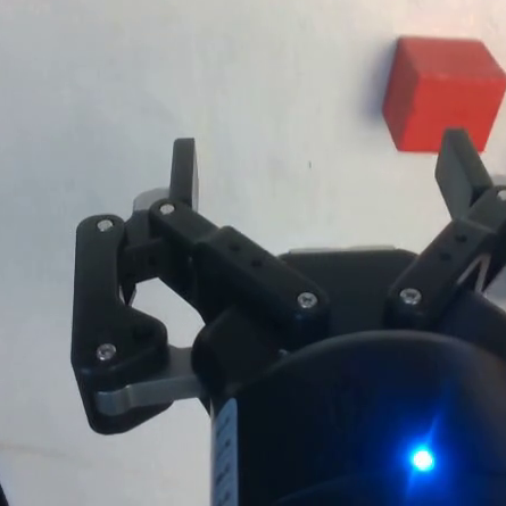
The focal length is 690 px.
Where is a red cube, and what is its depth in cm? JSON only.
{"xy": [442, 91], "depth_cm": 37.2}
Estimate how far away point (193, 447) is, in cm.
66.3
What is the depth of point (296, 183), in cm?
46.9
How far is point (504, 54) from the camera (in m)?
0.414
